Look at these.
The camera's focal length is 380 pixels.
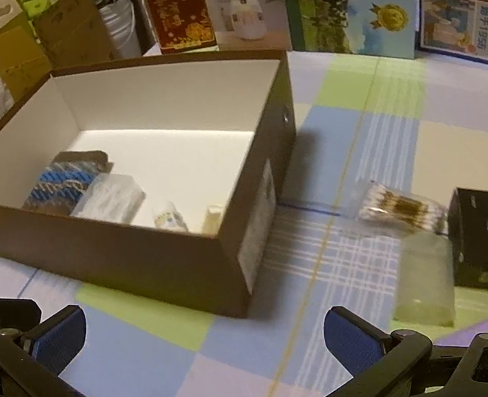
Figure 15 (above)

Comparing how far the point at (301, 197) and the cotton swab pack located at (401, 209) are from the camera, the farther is the point at (301, 197).
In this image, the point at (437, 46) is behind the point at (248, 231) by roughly 249 millimeters.
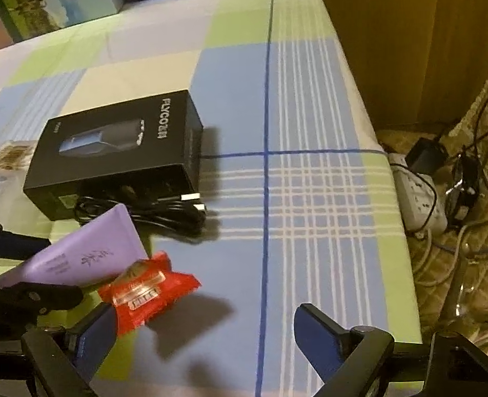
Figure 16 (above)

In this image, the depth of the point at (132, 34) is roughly 461 millimeters.
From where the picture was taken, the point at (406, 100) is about 781 millimeters away.
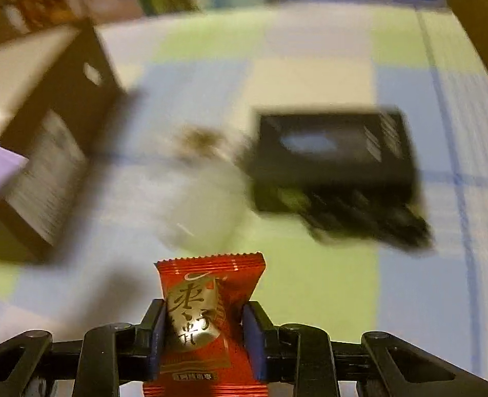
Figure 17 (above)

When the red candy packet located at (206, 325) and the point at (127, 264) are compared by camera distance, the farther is the point at (127, 264).
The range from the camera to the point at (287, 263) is 272 millimeters.
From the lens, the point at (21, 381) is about 60 millimeters away.
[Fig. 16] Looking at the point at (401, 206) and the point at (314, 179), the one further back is the point at (401, 206).
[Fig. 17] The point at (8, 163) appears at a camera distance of 177 millimeters.
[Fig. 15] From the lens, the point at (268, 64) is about 393 millimeters away.
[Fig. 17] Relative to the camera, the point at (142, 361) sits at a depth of 89 millimeters.
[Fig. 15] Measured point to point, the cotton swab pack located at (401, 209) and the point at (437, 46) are 369 millimeters apart.
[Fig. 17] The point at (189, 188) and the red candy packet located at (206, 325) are 220 millimeters apart.
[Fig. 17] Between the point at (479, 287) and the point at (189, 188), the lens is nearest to the point at (479, 287).
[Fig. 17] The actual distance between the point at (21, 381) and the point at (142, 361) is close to 34 millimeters.
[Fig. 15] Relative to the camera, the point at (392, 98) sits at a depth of 483 millimeters.
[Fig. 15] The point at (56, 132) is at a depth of 504 millimeters.
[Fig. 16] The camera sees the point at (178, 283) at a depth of 191 millimeters.
